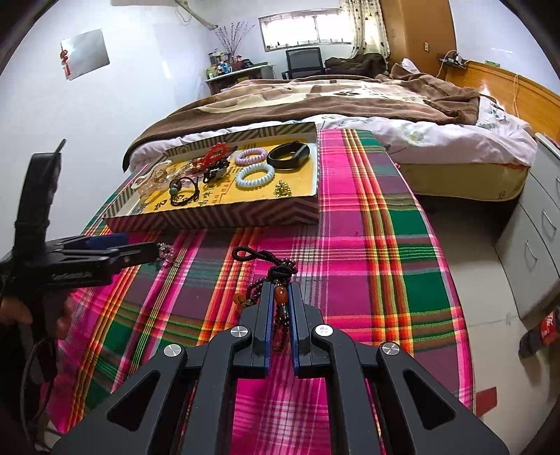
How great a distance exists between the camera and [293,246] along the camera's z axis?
196 millimetres

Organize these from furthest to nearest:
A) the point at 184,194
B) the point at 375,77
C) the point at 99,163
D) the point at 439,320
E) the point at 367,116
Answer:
the point at 375,77
the point at 99,163
the point at 367,116
the point at 184,194
the point at 439,320

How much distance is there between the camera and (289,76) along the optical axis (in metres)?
2.12

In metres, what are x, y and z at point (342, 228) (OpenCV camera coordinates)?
(0.062, -0.006, 0.201)

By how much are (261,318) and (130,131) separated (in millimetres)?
1835

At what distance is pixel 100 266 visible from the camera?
11.2cm

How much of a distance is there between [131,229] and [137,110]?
169.7 cm

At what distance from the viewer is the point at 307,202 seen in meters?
0.19

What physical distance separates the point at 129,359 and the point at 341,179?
1.001 ft

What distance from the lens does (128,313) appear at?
17.0 centimetres

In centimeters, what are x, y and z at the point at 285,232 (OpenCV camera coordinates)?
(0.7, -0.3, 21.1)

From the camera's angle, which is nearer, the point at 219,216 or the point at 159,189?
the point at 219,216

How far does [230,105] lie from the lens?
90.3 cm

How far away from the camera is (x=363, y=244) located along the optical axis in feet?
0.60

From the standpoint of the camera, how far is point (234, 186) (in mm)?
283

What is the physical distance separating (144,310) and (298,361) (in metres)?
0.17

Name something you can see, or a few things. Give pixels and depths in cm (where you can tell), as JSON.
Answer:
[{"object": "bracelet", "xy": [166, 250]}, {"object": "tray", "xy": [217, 217], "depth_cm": 21.8}, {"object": "dark beaded necklace", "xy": [280, 294]}]

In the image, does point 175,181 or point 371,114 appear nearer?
point 175,181
